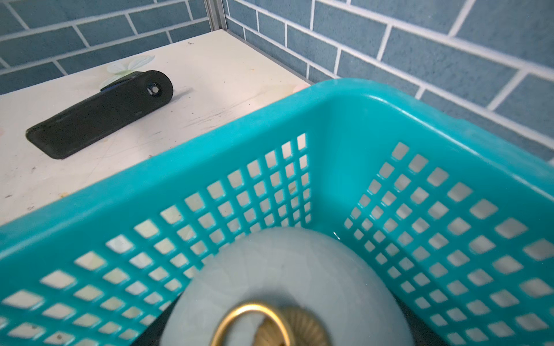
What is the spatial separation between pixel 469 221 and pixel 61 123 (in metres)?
0.369

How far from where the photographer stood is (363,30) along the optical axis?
26.5 centimetres

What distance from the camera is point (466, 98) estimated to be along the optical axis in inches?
7.91

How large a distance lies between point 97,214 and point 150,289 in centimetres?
5.6

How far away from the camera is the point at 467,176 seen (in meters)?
0.089

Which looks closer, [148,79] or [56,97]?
[148,79]

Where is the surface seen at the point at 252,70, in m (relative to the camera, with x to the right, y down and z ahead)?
(-0.046, -0.179, 0.348)

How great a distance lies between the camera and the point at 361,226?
14.5cm

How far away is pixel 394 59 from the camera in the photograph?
0.246 metres

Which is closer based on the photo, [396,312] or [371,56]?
[396,312]

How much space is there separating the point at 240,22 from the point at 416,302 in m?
0.581

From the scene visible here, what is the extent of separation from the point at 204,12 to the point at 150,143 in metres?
0.369

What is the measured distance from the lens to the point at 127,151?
0.238 m

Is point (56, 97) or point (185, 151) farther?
point (56, 97)

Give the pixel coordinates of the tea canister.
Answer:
[288, 270]

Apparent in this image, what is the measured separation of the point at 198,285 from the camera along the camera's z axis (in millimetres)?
63

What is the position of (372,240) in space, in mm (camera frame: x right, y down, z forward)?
(68, 42, 140)

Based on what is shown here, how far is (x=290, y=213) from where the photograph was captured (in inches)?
6.15
